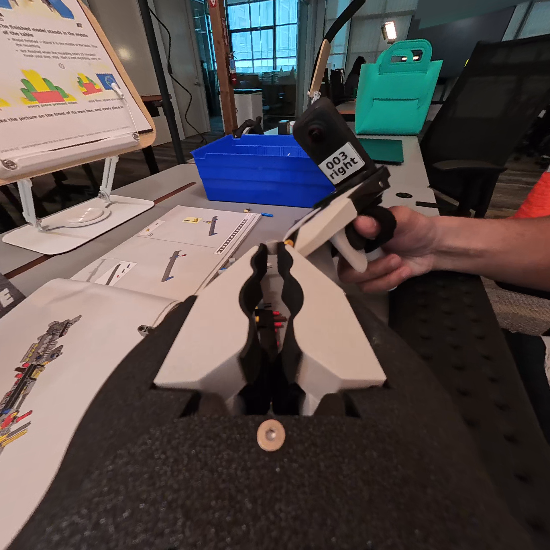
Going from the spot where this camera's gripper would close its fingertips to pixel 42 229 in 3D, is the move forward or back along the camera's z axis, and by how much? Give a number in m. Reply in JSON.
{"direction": "forward", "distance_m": 0.270}

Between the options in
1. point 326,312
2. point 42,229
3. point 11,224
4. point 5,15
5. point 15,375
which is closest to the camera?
point 326,312

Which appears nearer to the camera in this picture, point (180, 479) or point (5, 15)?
point (180, 479)

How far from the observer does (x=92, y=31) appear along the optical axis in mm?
384

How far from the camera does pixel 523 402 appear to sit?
16.9 cm

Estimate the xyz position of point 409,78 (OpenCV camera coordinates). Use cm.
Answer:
(55.7, -81.2, 95.6)

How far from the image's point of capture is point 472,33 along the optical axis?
388.2 cm

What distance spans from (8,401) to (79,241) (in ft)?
0.936

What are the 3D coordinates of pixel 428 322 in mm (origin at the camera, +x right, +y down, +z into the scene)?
(151, 46, 226)

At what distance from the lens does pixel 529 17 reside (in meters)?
4.085

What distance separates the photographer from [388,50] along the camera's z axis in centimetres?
91.0

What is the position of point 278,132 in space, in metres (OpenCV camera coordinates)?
(0.016, -0.711, 1.152)

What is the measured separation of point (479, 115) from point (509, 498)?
1.302 m

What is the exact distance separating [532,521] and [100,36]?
0.745 m

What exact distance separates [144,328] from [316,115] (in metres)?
0.257

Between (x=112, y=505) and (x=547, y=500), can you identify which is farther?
(x=547, y=500)

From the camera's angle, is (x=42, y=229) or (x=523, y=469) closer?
(x=523, y=469)

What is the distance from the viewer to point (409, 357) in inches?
2.80

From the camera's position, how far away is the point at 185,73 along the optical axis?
15.011 ft

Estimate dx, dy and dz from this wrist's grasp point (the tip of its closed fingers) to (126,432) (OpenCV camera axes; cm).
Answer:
(-3.4, 5.1, -9.9)

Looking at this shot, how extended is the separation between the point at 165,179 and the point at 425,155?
1.201 m

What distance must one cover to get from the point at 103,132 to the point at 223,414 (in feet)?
1.651

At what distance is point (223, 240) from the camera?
0.390 meters

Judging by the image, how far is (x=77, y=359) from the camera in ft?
0.706

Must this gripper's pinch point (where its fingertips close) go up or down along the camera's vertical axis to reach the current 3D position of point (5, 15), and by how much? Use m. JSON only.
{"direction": "up", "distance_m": 0.324}

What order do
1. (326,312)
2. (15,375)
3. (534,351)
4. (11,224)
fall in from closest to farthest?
1. (326,312)
2. (15,375)
3. (534,351)
4. (11,224)

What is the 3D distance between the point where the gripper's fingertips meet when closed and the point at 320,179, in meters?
0.340
